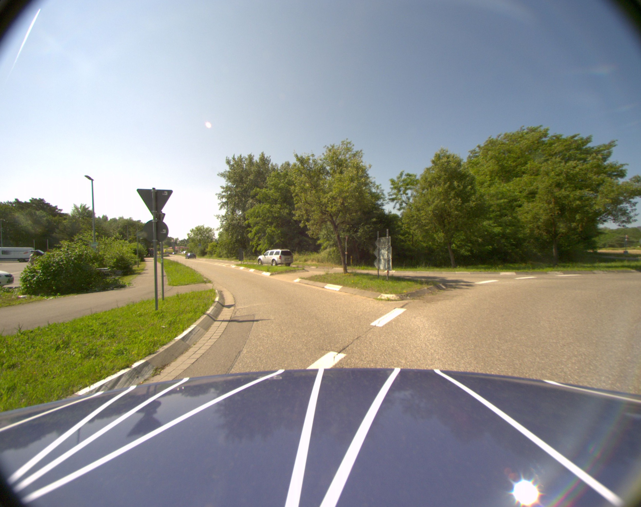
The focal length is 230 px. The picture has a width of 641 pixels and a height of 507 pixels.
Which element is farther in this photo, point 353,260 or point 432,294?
point 353,260

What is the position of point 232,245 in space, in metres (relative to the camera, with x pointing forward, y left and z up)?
(44.21, 17.49, 2.13)

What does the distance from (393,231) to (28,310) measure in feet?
74.1

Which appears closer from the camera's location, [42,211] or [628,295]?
[628,295]

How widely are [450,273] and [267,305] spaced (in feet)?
40.7

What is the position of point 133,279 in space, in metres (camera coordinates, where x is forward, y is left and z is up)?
(16.77, 14.02, -1.74)

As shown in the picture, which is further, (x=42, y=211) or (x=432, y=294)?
(x=42, y=211)

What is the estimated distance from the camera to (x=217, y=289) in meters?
10.9

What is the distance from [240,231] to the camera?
40063 millimetres

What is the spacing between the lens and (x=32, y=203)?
69007mm

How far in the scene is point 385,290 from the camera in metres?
8.09

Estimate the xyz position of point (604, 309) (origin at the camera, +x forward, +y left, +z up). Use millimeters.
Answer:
(5811, -7295, -1378)

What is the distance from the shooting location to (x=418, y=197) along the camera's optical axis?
16.5 meters

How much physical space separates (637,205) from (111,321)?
2465 cm

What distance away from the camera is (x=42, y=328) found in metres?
5.81

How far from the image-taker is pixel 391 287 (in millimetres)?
8812

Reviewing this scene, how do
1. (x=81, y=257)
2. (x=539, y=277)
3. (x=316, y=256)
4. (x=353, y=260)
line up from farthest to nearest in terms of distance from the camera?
(x=316, y=256), (x=353, y=260), (x=539, y=277), (x=81, y=257)

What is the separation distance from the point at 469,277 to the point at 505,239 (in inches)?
514

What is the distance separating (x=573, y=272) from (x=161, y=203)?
20.2m

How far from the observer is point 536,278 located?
1195cm

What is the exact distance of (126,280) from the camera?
16417 mm

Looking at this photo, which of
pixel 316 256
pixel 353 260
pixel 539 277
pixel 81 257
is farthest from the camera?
pixel 316 256

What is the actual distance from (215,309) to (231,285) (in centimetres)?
559
